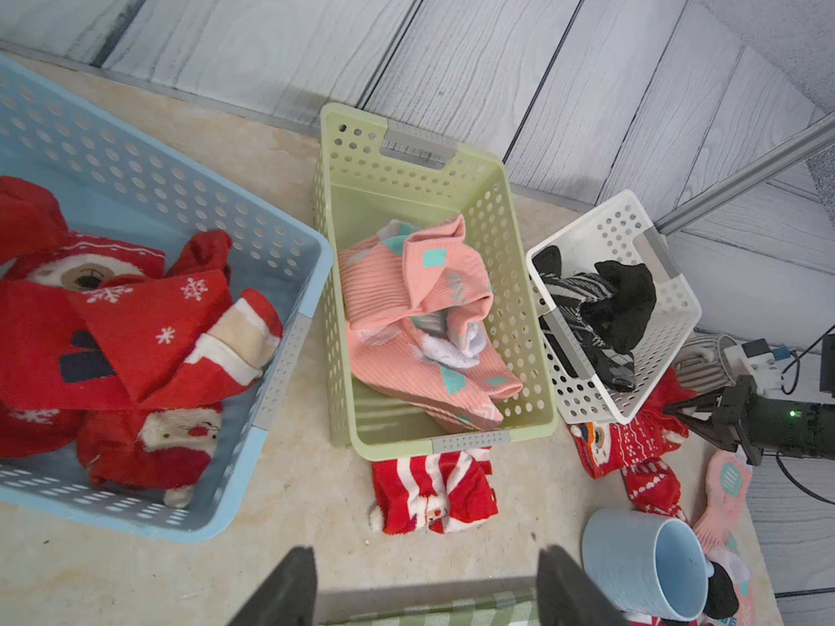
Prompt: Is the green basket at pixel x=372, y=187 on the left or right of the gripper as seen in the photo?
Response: Left

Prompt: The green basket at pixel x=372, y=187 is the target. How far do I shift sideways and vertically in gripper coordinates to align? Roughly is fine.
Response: Left by 5 centimetres / up by 5 centimetres

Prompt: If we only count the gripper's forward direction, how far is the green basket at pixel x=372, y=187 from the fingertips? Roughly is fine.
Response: 38 centimetres

